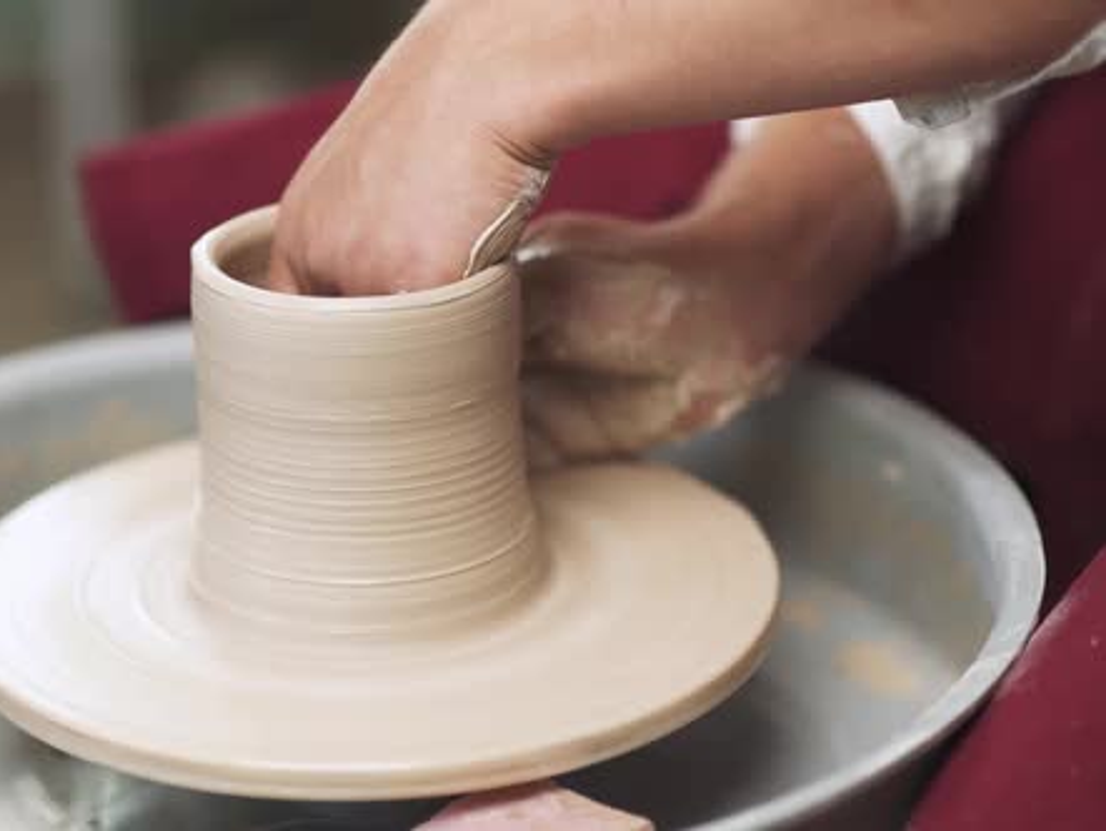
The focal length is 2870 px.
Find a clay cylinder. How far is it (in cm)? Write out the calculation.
Position in the image: (356, 451)
Edge pixels: (236, 221), (451, 621)
Size in the image = √((451 - 236)² + (621 - 221)²) = 454 px
Actual size ≈ 16.0 cm
Depth = focal length × actual size / size in the image = 2870 × 16.0 / 454 = 101.1 cm
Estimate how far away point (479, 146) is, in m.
1.001
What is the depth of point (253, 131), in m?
1.330
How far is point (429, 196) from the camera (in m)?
1.010
